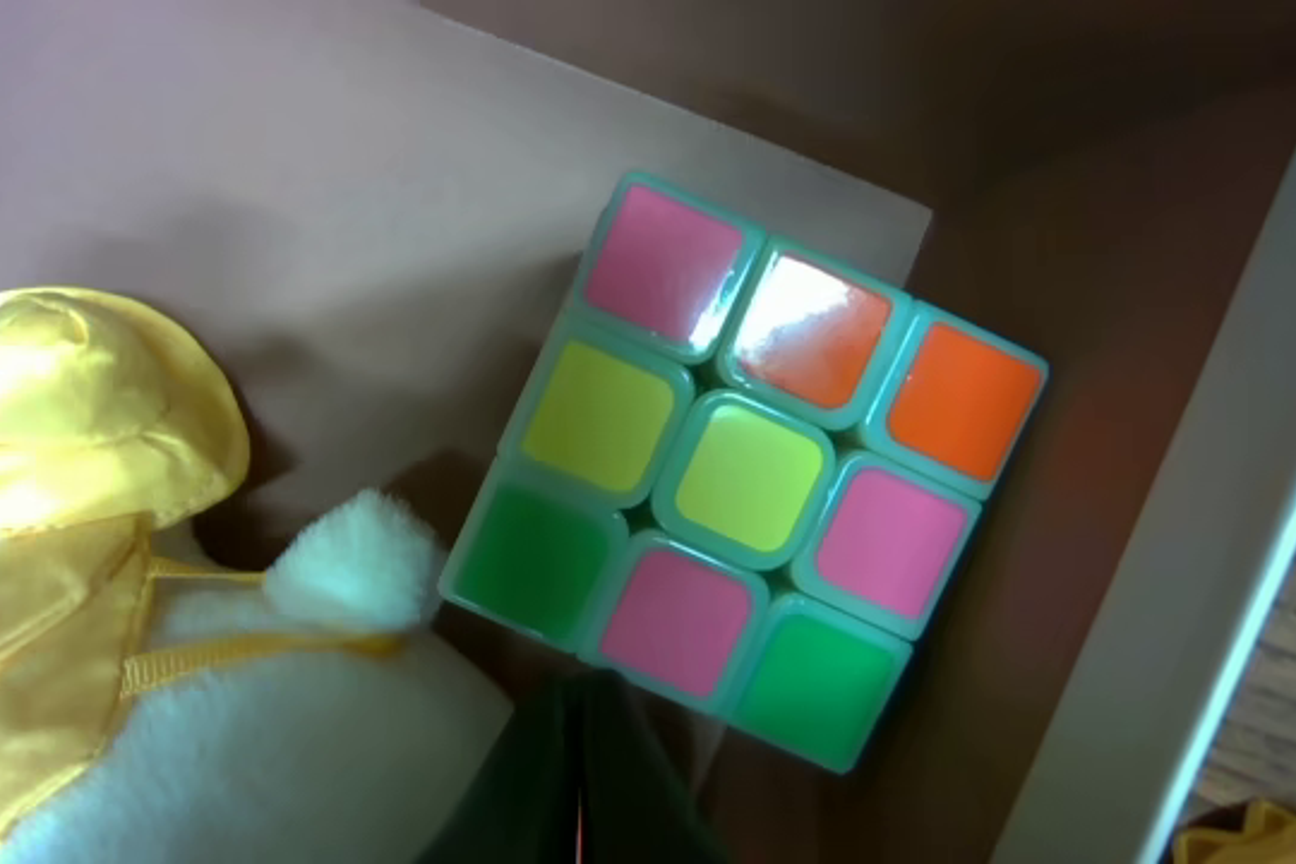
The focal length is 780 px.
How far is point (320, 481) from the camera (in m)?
0.151
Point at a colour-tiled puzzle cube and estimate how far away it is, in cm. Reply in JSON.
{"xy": [769, 421], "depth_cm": 9.2}
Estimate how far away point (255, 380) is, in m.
0.149
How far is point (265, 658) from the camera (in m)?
0.100
